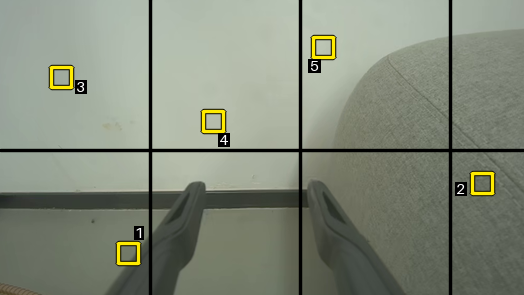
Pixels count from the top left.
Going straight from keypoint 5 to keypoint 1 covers 48.9 cm.
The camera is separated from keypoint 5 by 36.4 cm.
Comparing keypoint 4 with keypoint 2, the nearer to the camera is keypoint 2.
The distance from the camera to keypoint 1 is 47.4 cm.
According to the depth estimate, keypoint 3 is 42.4 cm from the camera.
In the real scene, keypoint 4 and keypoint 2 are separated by 38.1 cm, point to point.
